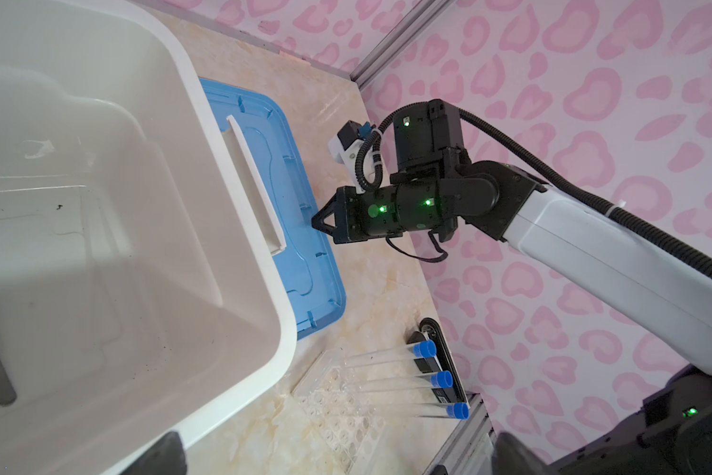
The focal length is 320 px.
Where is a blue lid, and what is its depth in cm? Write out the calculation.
Position in the image: (307, 269)
Endpoints: (239, 88), (328, 324)
Size in the image = √((328 − 239)² + (324 − 88)²) = 252 px
True size ≈ 33.8 cm
Distance = focal length × true size / size in the image = 320 × 33.8 / 252 = 42.9 cm
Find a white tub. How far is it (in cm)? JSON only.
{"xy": [60, 150], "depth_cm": 23.1}
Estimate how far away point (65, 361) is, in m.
0.26
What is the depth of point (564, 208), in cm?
26.4
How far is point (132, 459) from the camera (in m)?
0.14
